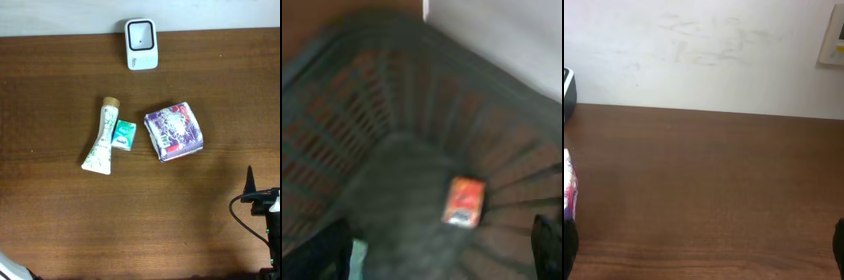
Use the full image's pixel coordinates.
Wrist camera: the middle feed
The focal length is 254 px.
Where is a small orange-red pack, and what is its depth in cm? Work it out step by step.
Location: (465, 201)
Edge pixels: (459, 225), (470, 177)
Span in the image = √((470 - 459)² + (225 - 177)²) = 49 px
Physical span ≈ 8.3 cm
Depth = focal length × physical span / span in the image = 254 × 8.3 / 49 = 43.0 cm
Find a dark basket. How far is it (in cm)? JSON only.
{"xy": [311, 101], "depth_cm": 25.2}
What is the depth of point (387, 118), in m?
0.41
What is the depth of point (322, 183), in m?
0.36
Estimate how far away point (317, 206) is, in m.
0.38
